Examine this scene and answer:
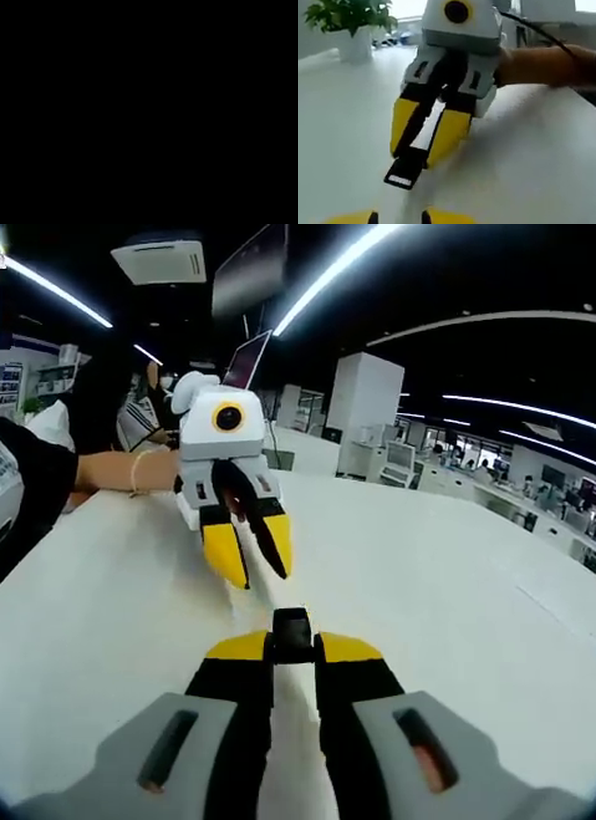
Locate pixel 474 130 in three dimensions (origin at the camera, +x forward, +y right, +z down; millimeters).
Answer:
(268, 31, 20)

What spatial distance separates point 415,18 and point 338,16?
5.203 ft

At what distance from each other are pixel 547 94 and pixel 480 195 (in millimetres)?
239

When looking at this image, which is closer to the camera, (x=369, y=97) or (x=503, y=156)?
(x=503, y=156)

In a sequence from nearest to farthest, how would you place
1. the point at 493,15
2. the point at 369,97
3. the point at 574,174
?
the point at 574,174 → the point at 493,15 → the point at 369,97

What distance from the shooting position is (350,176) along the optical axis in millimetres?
195

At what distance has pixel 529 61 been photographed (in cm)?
32.9

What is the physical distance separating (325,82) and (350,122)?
1.025 ft

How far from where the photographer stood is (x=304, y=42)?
90.84 inches

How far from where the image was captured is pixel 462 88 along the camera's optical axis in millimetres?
213

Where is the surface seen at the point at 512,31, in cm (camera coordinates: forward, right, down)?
(229.0, 66.8, -76.4)

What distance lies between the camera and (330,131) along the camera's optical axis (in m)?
0.282

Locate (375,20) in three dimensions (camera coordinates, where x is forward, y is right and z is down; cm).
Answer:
(88.8, -27.2, -36.1)

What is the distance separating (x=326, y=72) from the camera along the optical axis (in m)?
0.696

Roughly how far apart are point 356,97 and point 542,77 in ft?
1.019

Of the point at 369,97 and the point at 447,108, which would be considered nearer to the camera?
the point at 447,108

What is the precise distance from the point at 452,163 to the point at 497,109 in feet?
0.426

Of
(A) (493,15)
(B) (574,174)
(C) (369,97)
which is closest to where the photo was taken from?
(B) (574,174)

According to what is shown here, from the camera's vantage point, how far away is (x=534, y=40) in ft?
6.637

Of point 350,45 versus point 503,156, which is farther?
point 350,45

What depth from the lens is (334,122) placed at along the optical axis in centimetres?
31.3

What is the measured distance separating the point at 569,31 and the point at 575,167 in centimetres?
239.6

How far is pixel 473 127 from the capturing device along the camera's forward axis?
0.275m
